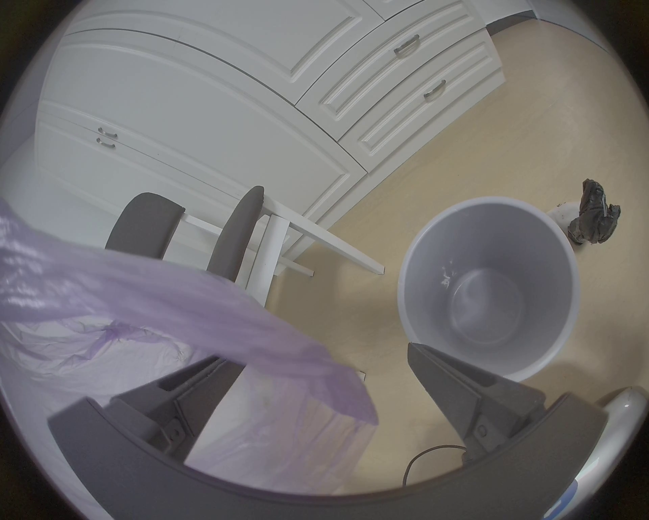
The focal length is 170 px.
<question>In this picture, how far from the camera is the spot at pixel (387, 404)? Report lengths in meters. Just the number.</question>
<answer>0.370</answer>
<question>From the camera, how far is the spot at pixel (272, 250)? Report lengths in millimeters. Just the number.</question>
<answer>308</answer>
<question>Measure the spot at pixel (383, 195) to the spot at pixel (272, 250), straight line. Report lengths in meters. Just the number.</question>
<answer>0.537</answer>
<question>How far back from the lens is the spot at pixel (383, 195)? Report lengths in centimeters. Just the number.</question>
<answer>65.6</answer>
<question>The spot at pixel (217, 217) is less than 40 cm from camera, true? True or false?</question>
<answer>false</answer>
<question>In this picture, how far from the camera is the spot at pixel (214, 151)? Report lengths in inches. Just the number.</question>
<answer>18.6</answer>
